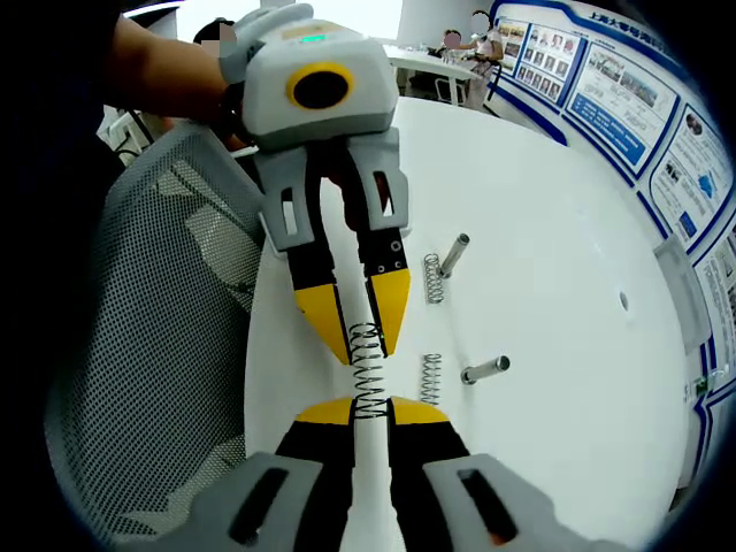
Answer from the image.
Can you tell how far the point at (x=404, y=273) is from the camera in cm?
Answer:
approximately 12.3 centimetres
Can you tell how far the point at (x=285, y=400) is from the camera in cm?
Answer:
approximately 17.5 centimetres
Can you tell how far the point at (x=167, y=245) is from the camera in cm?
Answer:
approximately 15.3 centimetres
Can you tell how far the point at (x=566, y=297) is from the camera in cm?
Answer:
approximately 25.3 centimetres
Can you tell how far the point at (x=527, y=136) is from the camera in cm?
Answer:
approximately 55.7 centimetres
